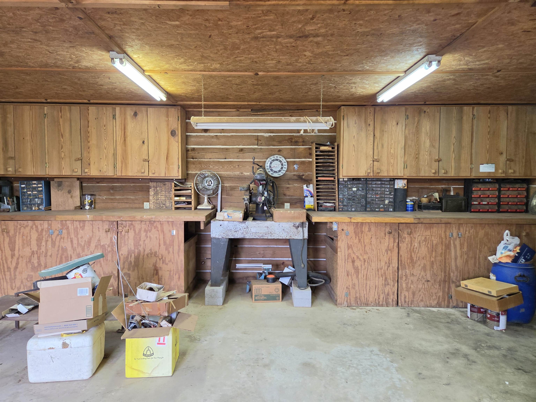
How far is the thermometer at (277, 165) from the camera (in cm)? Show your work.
Opposite edges: (276, 154), (276, 177)
Real span: about 30.8 cm
Span in pixels = 177 - 154 = 23 px
Focal length: about 360 px
Distance = focal length * real span / span in pixels = 360 * 30.8 / 23 = 482.1 cm
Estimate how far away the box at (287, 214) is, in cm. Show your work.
Opposite edges: (272, 215), (306, 215)
Real span: about 39.9 cm
Span in pixels = 306 - 272 = 34 px
Distance = focal length * real span / span in pixels = 360 * 39.9 / 34 = 422.5 cm
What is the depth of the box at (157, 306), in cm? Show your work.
Opposite edges: (125, 312), (188, 301)
Real span: about 50.4 cm
Span in pixels = sqrt((188 - 125)^2 + (312 - 301)^2) = 64 px
Distance = focal length * real span / span in pixels = 360 * 50.4 / 64 = 283.5 cm
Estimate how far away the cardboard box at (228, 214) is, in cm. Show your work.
Opposite edges: (216, 215), (243, 215)
Real span: about 31.5 cm
Span in pixels = 243 - 216 = 27 px
Distance = focal length * real span / span in pixels = 360 * 31.5 / 27 = 420.0 cm
